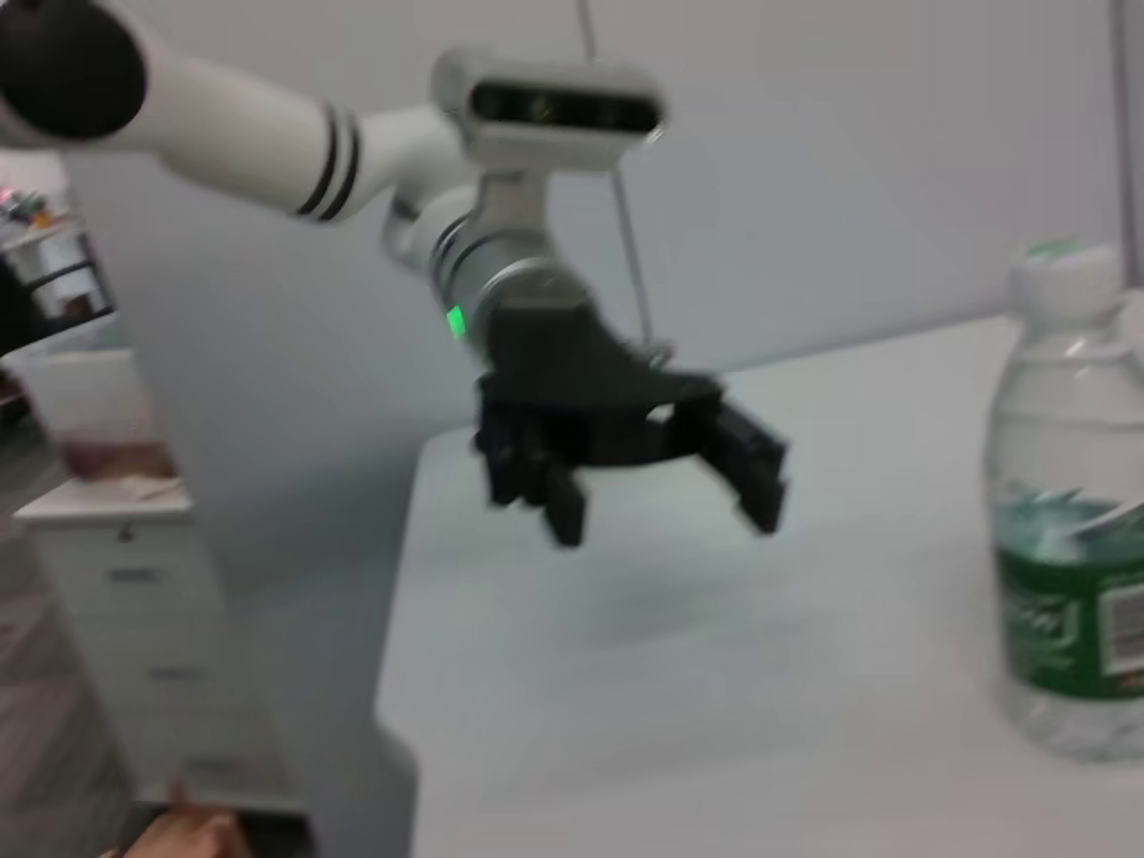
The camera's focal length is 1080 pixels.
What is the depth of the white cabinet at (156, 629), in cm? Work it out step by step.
Actual size: about 55.0 cm
Edges: (94, 482), (231, 805)
Apparent size = sqrt((231 - 94)^2 + (805 - 482)^2) = 351 px
Depth = focal length * actual size / apparent size = 1080 * 55.0 / 351 = 169.2 cm
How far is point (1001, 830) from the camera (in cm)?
36.1
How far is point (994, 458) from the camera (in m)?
0.36
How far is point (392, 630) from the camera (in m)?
0.57
